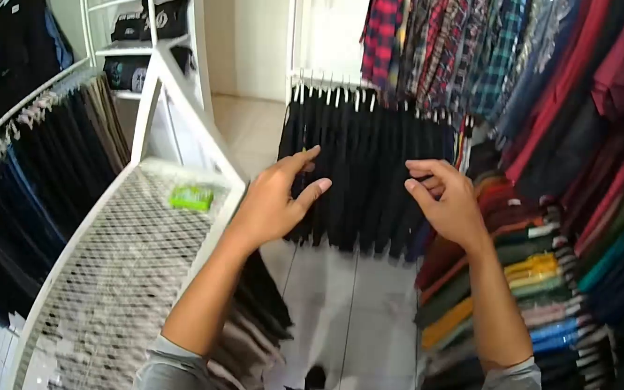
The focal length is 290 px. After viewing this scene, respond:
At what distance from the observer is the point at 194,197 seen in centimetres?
62.3

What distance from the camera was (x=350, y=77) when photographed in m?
1.249

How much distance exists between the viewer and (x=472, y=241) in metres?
0.332

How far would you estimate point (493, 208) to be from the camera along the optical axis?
39.61 inches

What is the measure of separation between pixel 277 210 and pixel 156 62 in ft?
1.458

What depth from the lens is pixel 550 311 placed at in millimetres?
569

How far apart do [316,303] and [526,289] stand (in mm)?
1173

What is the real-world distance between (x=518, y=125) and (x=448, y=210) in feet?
2.010

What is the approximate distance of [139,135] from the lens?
0.659 m

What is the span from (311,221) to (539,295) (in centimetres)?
116.3

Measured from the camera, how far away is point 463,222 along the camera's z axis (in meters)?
0.338

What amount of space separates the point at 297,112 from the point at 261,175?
3.178 ft

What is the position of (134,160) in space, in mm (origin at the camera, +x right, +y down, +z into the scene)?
(-516, -81, 718)

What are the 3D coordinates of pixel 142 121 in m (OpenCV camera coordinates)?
(-0.436, -0.169, 0.626)

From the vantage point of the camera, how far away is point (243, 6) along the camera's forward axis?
223.8 centimetres

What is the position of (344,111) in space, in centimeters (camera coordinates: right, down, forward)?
(14.2, -37.3, 125.7)

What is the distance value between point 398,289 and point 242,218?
1.487 meters

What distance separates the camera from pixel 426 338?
4.053 ft
